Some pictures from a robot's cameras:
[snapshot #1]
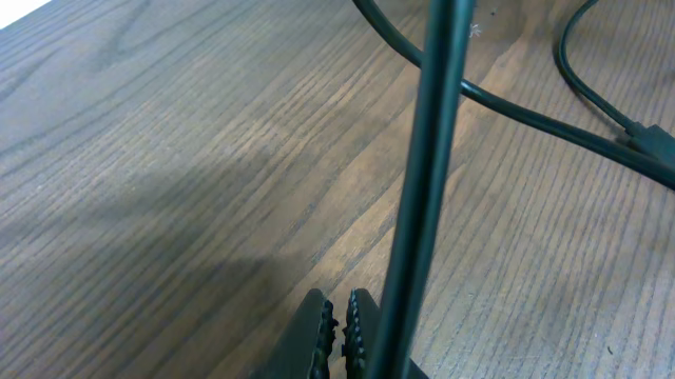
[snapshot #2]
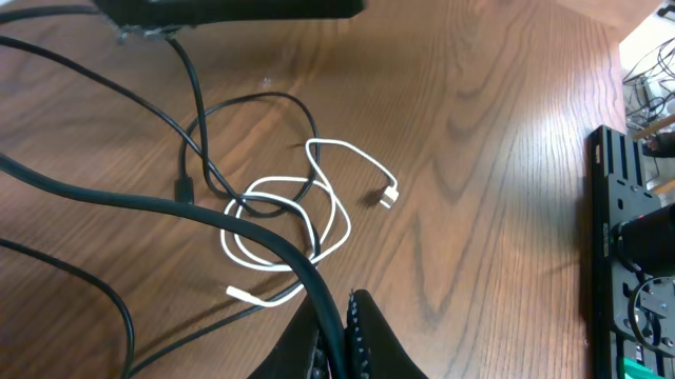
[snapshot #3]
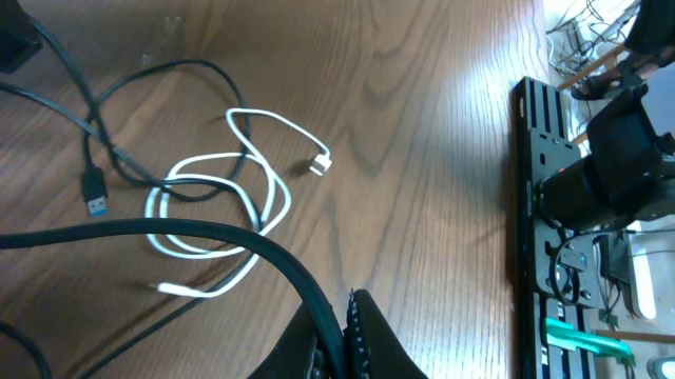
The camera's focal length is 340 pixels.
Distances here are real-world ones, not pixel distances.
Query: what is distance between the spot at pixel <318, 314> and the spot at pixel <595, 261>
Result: around 37.7 cm
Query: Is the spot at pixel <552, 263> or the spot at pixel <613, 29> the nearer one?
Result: the spot at pixel <552, 263>
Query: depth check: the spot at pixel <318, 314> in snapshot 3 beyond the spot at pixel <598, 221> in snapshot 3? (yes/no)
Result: no
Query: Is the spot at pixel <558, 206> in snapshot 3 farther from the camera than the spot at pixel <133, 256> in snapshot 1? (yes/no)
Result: yes
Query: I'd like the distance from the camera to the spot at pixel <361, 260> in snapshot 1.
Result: around 15.7 cm
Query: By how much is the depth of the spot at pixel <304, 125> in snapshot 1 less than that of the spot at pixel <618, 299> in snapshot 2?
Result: 13.4 cm
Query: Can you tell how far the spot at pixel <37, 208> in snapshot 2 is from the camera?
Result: around 29.3 cm
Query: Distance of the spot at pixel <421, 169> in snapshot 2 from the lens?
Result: around 39.9 cm
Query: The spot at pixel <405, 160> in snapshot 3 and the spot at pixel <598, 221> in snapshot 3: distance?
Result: around 18.8 cm
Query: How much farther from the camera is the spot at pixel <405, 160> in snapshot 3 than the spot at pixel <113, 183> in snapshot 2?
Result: 5.6 cm
